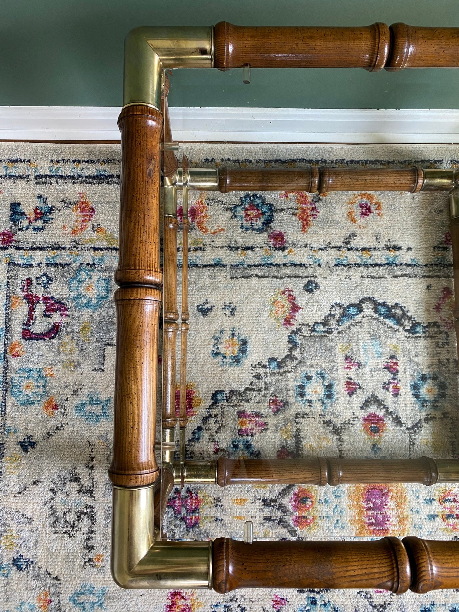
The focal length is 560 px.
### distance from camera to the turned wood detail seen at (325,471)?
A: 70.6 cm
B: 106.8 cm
B

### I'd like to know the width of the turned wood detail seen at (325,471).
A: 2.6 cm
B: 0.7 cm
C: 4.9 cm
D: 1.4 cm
C

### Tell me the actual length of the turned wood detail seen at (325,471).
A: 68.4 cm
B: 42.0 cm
B

